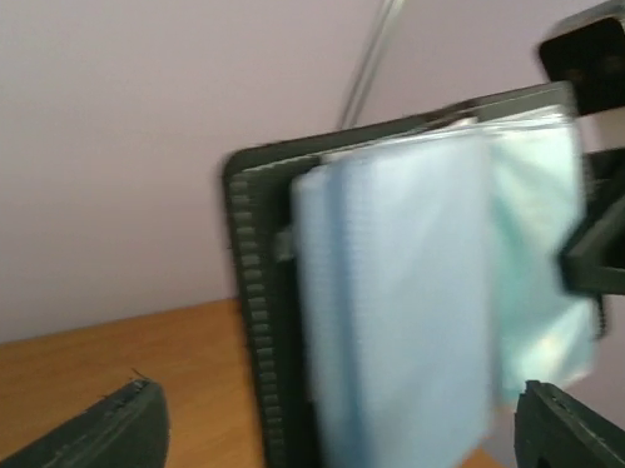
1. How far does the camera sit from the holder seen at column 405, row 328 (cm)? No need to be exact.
It's 11 cm away.
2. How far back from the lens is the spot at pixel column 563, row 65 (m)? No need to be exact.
0.22 m from the camera.
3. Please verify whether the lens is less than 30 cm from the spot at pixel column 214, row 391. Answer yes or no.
no
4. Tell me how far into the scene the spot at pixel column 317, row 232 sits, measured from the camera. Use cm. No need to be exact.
That's 10 cm.
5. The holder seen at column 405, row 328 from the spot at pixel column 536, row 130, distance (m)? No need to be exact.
It comes to 0.09 m.
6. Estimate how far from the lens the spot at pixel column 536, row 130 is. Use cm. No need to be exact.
It's 16 cm away.
